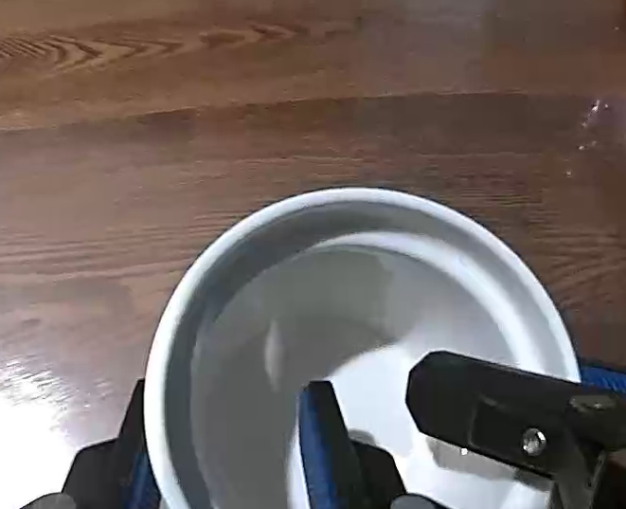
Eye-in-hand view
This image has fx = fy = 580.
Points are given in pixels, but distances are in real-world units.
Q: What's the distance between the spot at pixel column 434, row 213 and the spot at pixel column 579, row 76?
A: 26.1 centimeters.
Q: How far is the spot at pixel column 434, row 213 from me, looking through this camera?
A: 11.1 centimeters.
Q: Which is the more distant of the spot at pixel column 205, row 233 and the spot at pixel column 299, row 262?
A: The spot at pixel column 205, row 233.
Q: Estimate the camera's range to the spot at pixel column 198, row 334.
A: 10.0 centimeters.
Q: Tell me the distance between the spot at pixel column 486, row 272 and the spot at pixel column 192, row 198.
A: 14.5 centimeters.
